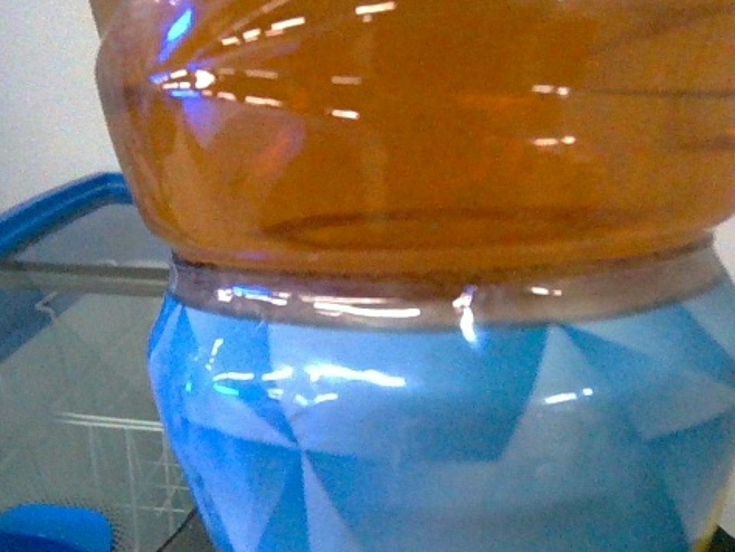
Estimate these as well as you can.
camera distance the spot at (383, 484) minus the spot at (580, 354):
-1.6 in
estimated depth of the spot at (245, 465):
2.5 in
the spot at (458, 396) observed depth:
2.5 in
